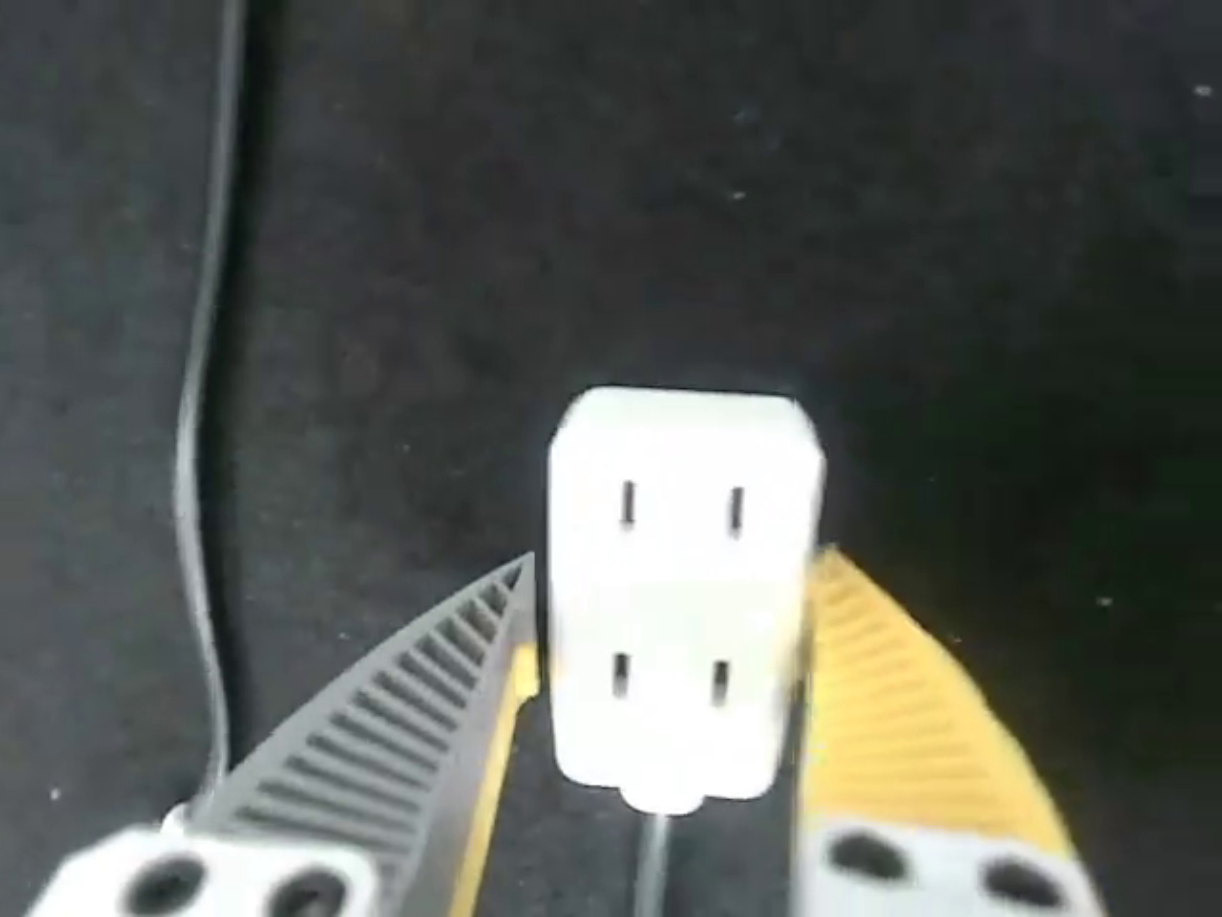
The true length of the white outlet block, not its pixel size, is 6.4 centimetres.
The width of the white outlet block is 3.5 centimetres.
